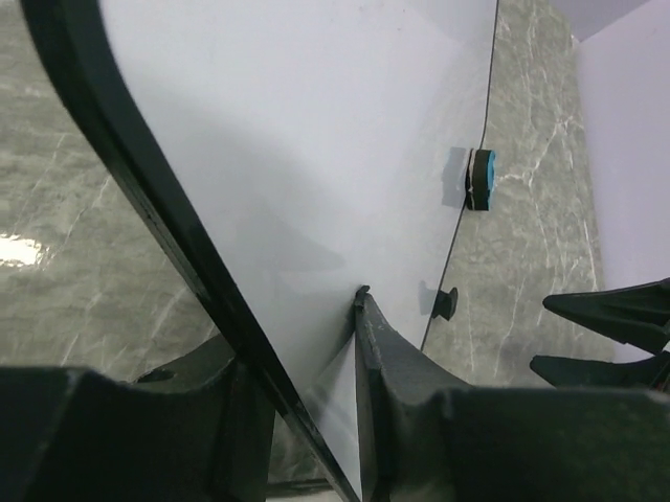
I'm checking: pixel [158, 277] further than 47 centimetres from the camera?
[A] Yes
[B] No
B
Which is farther away in this picture, pixel [308, 329] or pixel [351, 349]?
[A] pixel [351, 349]
[B] pixel [308, 329]
A
Pixel [37, 235] — depth?
[A] 45 centimetres
[B] 21 centimetres
[C] 96 centimetres
[D] 10 centimetres
B
